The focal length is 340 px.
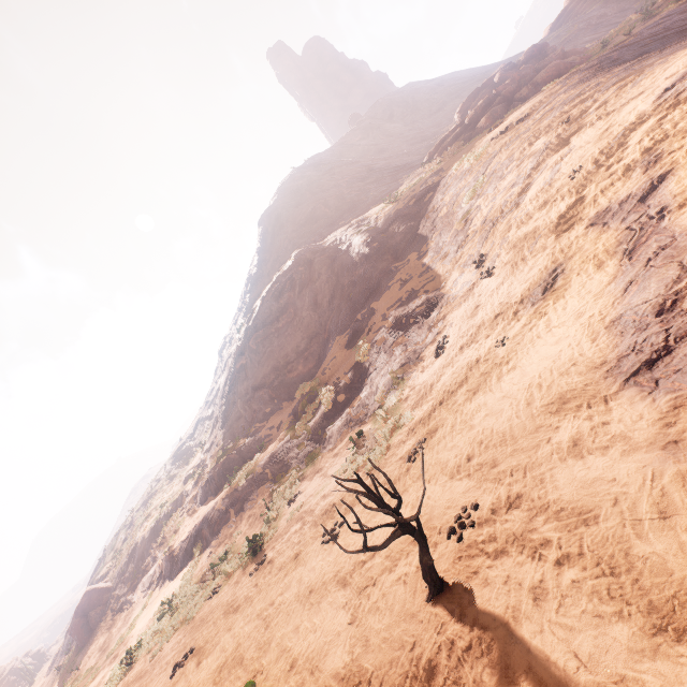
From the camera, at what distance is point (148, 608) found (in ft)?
63.3

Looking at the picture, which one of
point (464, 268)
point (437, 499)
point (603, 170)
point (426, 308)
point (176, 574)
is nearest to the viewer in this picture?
point (437, 499)

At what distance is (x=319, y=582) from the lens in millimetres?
6910

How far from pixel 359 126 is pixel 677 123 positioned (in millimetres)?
60455

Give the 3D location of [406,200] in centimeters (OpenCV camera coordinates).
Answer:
(364, -830, 1991)

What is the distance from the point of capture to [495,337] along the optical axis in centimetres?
843

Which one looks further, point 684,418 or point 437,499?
point 437,499

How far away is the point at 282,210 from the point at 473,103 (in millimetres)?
21265

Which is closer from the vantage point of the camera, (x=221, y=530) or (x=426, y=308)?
(x=426, y=308)

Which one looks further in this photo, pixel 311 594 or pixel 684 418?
pixel 311 594

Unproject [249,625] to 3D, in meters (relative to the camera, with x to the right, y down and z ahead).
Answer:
(-2.18, 6.53, 7.96)

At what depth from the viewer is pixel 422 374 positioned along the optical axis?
1142 centimetres

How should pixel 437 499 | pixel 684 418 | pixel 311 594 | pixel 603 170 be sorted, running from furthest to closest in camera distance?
pixel 603 170
pixel 311 594
pixel 437 499
pixel 684 418

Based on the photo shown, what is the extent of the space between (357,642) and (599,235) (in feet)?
28.0

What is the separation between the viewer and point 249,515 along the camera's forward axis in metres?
15.6

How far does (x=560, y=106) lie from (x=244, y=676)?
18932mm

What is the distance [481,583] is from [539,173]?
38.5 feet

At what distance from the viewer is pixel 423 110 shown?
5944cm

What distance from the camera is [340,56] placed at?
7575 centimetres

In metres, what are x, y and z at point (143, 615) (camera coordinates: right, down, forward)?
(-11.06, 15.03, 18.97)

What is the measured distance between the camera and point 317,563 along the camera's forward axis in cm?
769

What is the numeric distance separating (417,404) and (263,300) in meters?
19.6

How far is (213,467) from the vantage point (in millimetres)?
21969
